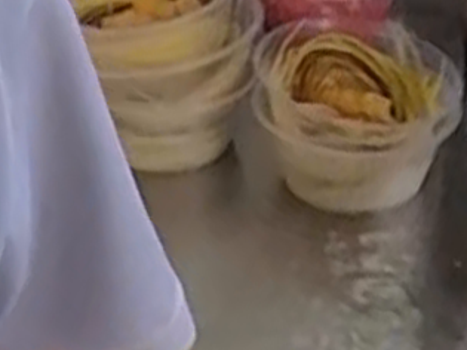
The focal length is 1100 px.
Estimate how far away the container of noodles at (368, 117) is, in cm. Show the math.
Edges: (250, 107), (461, 109)
Actual size ≈ 17.4 cm
Size in the image = √((461 − 250)² + (109 − 107)²) = 211 px
Depth = focal length × actual size / size in the image = 1100 × 17.4 / 211 = 90.7 cm
